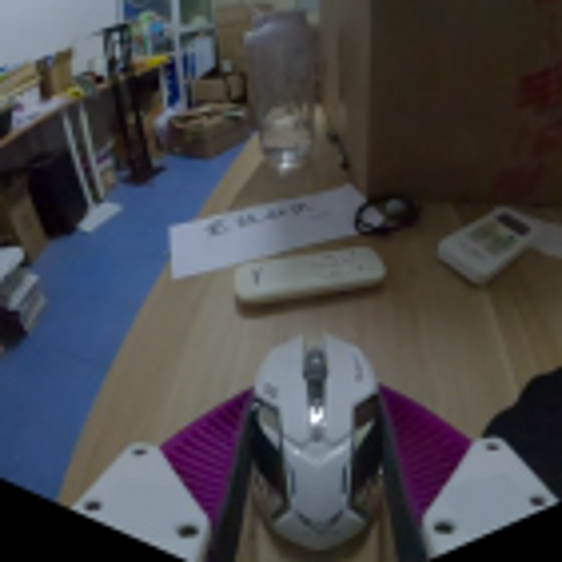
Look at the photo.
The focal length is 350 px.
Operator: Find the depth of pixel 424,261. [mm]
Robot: Pixel 424,261 sits about 293 millimetres away.
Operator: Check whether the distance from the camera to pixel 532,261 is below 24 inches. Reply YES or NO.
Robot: YES.
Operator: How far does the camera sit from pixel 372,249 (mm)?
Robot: Looks like 311 millimetres.
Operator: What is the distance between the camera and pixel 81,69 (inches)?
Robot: 83.9 inches.
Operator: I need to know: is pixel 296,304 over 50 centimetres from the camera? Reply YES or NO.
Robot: NO.
